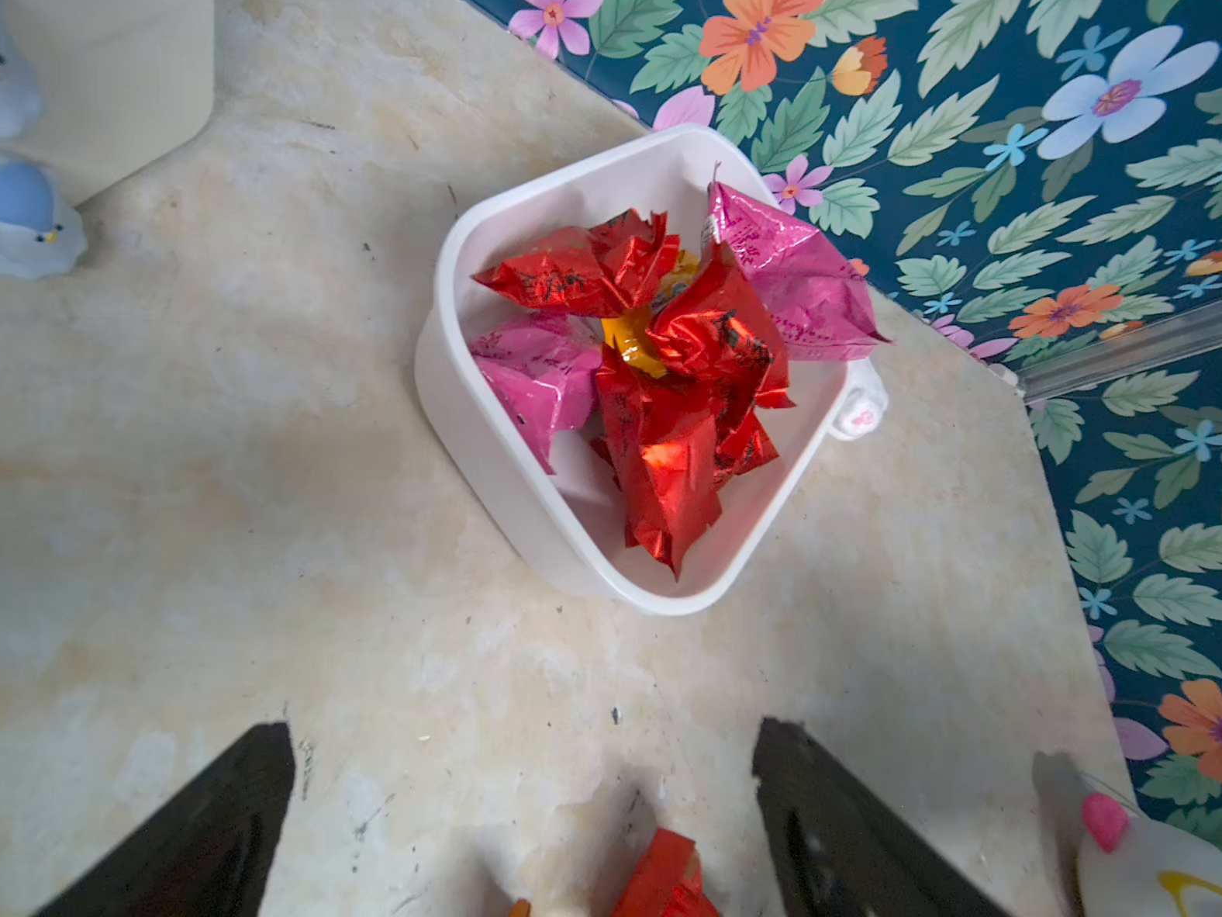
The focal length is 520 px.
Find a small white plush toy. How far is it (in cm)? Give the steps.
Position in the image: (12, 220)
Endpoints: (8, 274), (30, 163)
Span in the image = √((30 - 8)² + (274 - 163)²) = 113 px
Actual span ≈ 3.1 cm
Depth = focal length · actual span / span in the image = 520 · 3.1 / 113 = 14.3 cm
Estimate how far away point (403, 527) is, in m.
0.210
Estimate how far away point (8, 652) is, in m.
0.145
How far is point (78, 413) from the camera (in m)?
0.167
